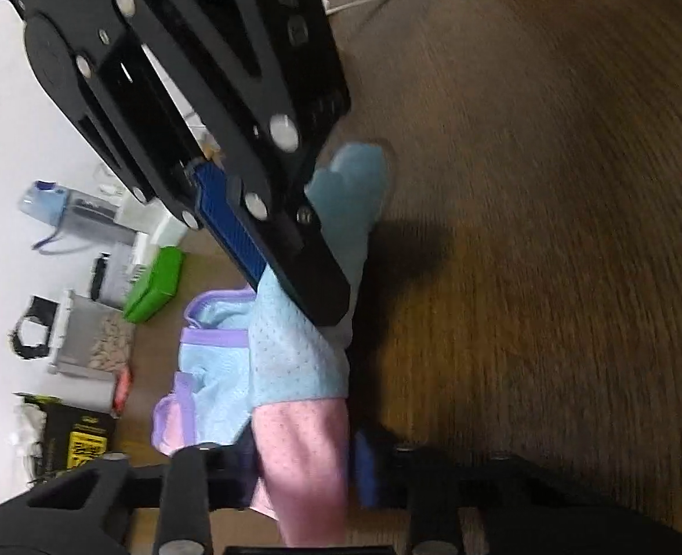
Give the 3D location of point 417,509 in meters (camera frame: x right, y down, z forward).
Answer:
(0.015, 0.043, 0.072)

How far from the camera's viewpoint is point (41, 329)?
527 mm

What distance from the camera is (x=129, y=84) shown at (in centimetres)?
10.7

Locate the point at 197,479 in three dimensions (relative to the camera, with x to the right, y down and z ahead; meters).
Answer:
(-0.030, 0.042, 0.081)

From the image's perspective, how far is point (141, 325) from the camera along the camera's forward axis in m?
0.556

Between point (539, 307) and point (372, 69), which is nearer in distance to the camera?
point (539, 307)

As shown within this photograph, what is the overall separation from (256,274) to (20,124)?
2.673ft

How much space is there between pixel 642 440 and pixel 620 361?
0.071 feet

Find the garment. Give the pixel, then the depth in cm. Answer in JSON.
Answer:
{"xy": [298, 386], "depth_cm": 12.2}

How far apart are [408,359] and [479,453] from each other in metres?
0.047

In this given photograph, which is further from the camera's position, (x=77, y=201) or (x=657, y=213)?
(x=77, y=201)

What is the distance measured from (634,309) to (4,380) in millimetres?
743

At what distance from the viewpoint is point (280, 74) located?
0.211 feet

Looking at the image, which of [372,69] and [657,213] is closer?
[657,213]

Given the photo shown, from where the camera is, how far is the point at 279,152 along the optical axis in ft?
0.263

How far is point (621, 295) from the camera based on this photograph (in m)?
0.100

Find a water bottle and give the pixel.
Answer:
[66,217]

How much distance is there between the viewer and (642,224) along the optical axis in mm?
100

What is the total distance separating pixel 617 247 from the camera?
0.105 meters
